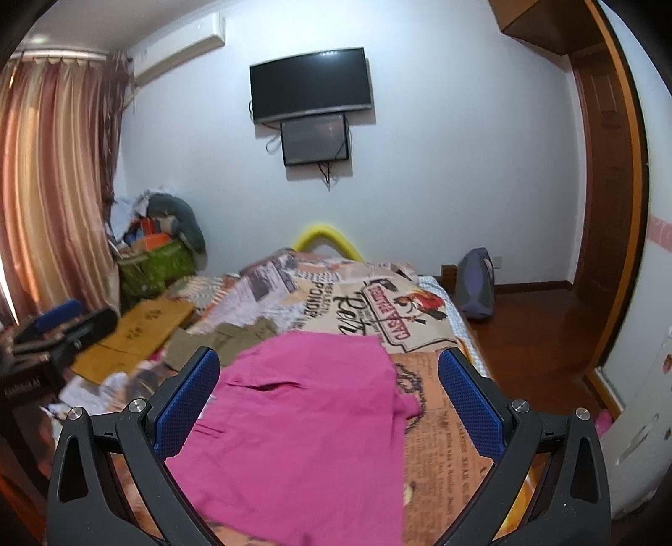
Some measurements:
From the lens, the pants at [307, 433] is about 12 in away.
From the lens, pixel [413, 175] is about 58 in away.
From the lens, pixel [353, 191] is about 61 in away.
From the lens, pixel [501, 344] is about 47 in away.
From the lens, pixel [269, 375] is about 17 in away.
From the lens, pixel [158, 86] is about 52 in away.
